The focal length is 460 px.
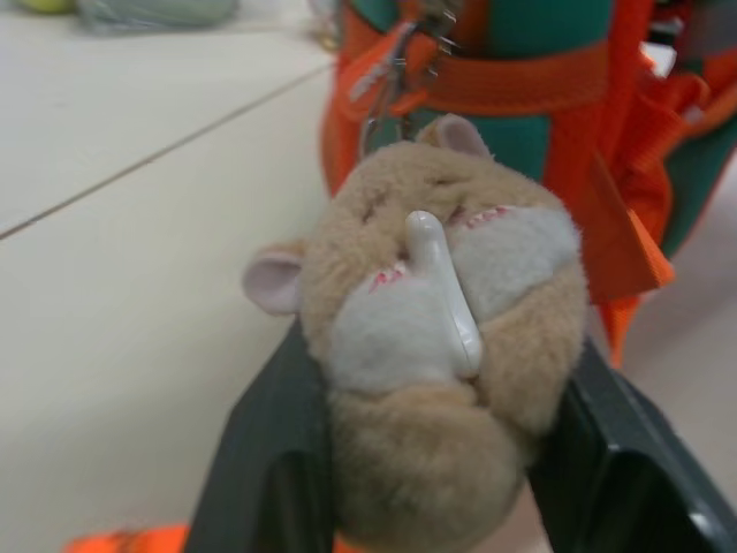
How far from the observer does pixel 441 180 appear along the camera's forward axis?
0.270ft

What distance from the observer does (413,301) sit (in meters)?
0.065

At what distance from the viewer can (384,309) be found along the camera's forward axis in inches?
2.55

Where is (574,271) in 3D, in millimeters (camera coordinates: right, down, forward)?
(32, -1, 71)

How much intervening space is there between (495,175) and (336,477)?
5.8cm

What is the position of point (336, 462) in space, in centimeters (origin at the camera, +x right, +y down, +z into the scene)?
(-0.4, 2.6, 6.3)

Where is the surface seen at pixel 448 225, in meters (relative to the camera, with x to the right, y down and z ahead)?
(0.013, -0.009, 0.075)

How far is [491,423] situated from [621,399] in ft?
0.057

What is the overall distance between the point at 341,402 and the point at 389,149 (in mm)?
50

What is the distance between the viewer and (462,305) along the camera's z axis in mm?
65

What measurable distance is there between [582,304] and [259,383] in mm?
51

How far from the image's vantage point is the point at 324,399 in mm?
64

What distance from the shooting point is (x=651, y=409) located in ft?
0.199

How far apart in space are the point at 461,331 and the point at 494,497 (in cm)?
2.3

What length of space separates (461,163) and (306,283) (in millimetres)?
37

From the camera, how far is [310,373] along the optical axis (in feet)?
0.217

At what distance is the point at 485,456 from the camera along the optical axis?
61 mm

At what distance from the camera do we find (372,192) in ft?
0.269
